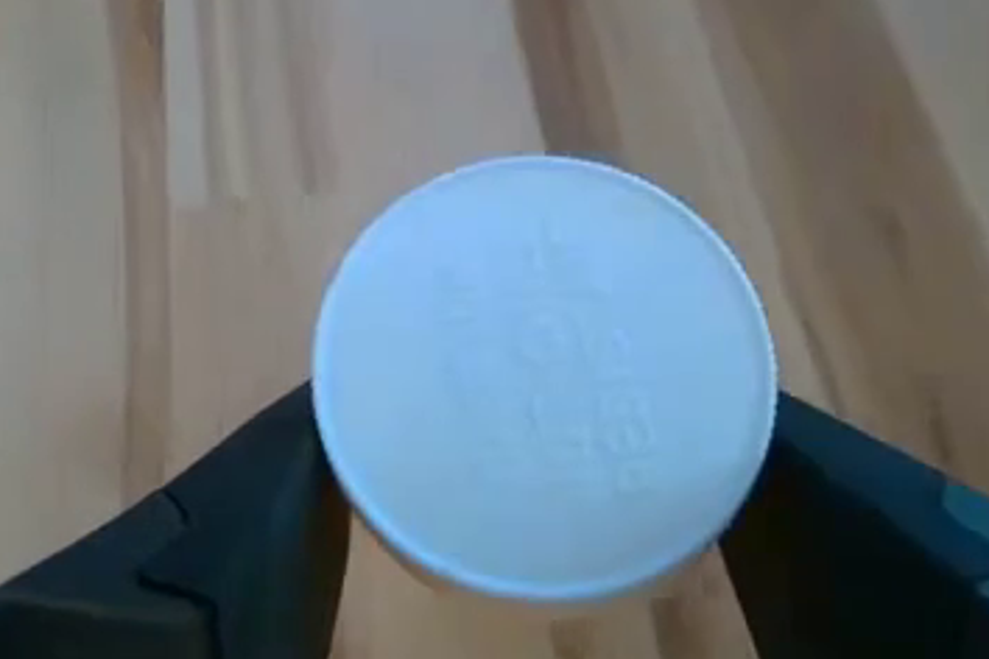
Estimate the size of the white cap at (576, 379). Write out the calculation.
Physical span ~ 4.2 cm
Endpoints: (314, 379), (775, 379)
Apparent span = 775 - 314 = 461 px
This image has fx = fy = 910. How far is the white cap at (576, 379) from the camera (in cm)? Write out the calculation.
Distance = focal length * physical span / apparent span = 910 * 4.2 / 461 = 8.3 cm
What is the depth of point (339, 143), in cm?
21.2
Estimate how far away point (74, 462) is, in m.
0.184
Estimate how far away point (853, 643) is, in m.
0.072
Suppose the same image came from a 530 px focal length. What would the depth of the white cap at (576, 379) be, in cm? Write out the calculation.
Distance = focal length * physical span / apparent span = 530 * 4.2 / 461 = 4.8 cm
